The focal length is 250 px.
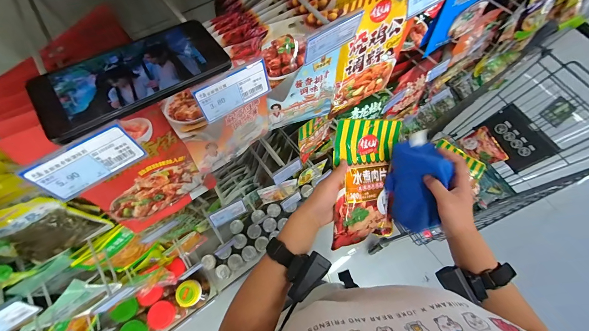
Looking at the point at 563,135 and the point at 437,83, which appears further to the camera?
the point at 563,135

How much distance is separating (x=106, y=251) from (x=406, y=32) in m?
0.865

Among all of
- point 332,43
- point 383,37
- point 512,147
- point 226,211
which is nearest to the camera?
point 332,43

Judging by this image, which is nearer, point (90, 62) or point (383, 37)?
point (90, 62)

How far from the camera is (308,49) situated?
286 mm

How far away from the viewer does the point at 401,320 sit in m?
0.243

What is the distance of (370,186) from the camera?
440 millimetres

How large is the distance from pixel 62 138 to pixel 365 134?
384 mm

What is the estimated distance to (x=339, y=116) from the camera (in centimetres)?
78.2

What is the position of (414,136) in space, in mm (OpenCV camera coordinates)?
(225, -54, 466)

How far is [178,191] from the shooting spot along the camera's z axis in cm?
41.7

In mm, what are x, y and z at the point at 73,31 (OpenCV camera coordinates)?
(-281, -171, 317)

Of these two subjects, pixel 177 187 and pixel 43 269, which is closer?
pixel 177 187

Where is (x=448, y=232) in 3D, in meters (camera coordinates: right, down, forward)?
(0.253, 0.111, 0.411)

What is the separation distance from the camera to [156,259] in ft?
3.035

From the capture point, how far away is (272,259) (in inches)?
14.60

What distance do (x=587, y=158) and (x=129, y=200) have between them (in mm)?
1368

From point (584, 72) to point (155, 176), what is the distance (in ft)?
4.148

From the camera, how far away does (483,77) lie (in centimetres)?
166.4

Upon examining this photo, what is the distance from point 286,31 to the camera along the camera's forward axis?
33.8 cm

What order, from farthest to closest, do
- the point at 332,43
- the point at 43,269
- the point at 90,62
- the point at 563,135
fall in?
1. the point at 563,135
2. the point at 43,269
3. the point at 332,43
4. the point at 90,62

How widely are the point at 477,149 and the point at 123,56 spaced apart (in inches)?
49.87

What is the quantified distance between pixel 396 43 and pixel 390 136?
183 millimetres
